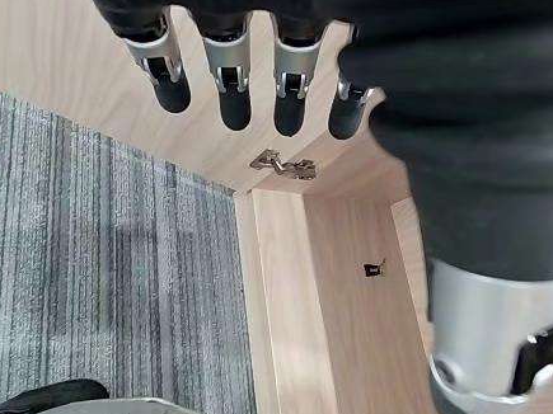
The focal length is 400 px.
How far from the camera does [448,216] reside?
0.07 meters

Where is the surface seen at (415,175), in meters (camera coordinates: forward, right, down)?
(0.066, 0.022, -0.005)

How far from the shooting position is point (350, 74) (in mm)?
65

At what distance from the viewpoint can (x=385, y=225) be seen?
2.645 ft

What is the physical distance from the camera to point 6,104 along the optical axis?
0.56 metres

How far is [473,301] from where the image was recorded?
0.232ft

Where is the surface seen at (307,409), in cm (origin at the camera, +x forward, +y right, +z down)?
(58.2, 4.5, 30.1)

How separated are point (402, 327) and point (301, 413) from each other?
0.26 m

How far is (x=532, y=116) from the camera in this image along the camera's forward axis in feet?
0.17

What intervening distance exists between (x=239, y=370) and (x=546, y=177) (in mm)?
625

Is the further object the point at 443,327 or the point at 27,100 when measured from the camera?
the point at 27,100

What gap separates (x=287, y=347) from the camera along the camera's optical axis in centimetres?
60.4

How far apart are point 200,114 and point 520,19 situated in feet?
1.60

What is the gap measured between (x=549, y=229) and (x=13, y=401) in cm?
55.5

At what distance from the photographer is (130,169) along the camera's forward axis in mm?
626

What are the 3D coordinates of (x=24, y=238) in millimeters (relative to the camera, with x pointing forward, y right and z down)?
(514, -332, 41)

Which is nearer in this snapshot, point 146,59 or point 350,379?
point 146,59

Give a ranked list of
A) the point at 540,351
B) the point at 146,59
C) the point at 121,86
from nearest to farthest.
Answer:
the point at 540,351 → the point at 146,59 → the point at 121,86

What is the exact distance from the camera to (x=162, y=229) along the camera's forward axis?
0.62 metres

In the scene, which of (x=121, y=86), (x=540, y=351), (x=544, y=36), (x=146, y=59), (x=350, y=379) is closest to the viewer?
(x=544, y=36)

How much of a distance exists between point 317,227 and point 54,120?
0.45 meters

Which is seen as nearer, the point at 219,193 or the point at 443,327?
the point at 443,327

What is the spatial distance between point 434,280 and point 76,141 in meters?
0.62
